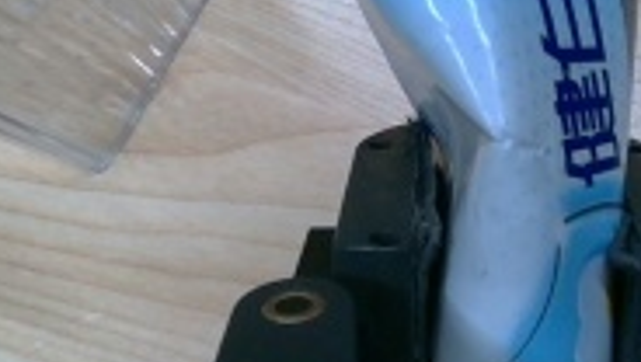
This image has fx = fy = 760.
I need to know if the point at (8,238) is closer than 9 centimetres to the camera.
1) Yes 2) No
2
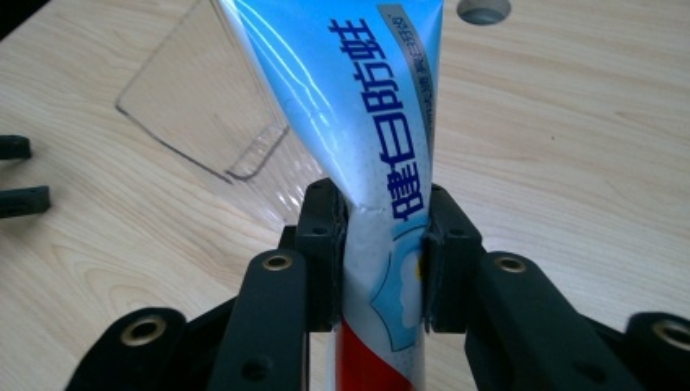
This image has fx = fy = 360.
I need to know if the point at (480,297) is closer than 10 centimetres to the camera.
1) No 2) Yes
2
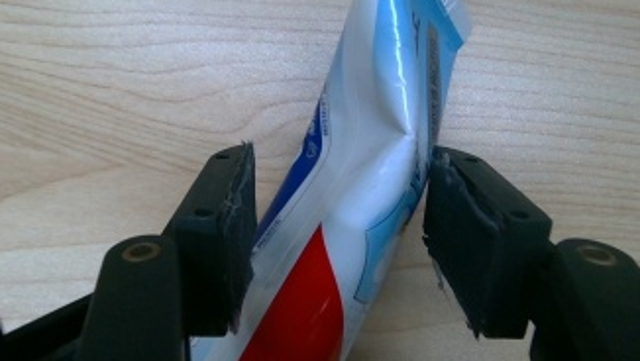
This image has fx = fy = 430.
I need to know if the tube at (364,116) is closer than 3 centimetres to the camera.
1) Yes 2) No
2
